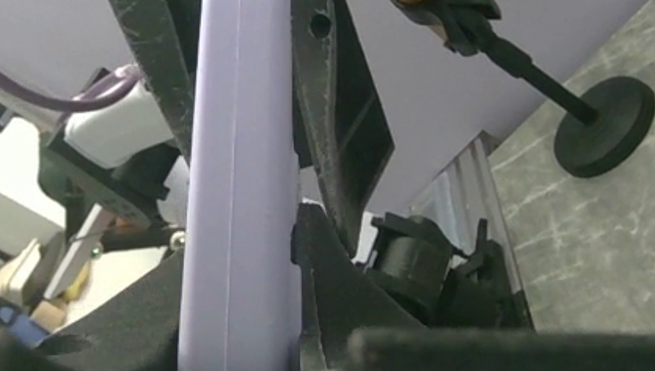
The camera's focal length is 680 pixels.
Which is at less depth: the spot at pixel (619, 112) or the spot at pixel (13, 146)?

The spot at pixel (619, 112)

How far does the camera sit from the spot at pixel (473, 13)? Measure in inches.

About 22.3 inches

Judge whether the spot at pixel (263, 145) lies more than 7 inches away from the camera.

Nope

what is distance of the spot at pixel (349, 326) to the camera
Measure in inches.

About 3.2 inches

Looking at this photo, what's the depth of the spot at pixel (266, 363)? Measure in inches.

About 2.9 inches

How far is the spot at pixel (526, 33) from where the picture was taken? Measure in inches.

About 31.1 inches

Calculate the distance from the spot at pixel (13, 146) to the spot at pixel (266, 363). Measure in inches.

About 141.6 inches

